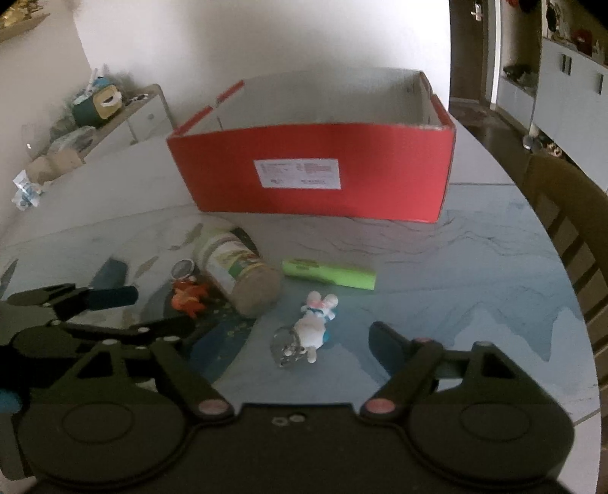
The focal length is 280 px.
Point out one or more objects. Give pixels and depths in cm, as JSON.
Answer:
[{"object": "open-topped red box", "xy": [323, 178], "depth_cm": 24.6}, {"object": "cluttered low cabinet", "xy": [113, 113], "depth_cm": 85.5}, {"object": "green-lidded jar", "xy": [239, 274], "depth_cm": 20.1}, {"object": "white rabbit keychain", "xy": [315, 323], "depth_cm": 19.3}, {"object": "green tube", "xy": [330, 275], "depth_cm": 22.2}, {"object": "orange toy keychain", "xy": [189, 296], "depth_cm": 22.9}]

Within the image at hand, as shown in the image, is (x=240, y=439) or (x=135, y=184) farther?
(x=135, y=184)

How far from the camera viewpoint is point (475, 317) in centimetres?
18.7

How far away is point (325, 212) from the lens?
28.3 cm

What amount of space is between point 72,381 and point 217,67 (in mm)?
1239

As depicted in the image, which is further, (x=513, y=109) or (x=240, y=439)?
(x=513, y=109)

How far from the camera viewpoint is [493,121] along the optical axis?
72.80 inches

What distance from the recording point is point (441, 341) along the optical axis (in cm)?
18.2

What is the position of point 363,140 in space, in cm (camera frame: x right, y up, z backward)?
(5.1, 9.2, -20.3)

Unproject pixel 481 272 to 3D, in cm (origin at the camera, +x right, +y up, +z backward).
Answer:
(16.0, -1.2, -21.1)

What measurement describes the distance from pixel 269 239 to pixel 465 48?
2875 millimetres

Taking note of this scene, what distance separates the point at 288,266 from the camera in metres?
0.232

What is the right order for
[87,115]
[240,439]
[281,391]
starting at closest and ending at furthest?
1. [240,439]
2. [281,391]
3. [87,115]

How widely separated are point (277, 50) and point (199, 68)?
0.339m

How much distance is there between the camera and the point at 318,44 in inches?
33.75

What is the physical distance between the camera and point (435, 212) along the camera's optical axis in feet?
0.800

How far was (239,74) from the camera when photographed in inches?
38.10

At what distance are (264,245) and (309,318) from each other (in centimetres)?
10.4
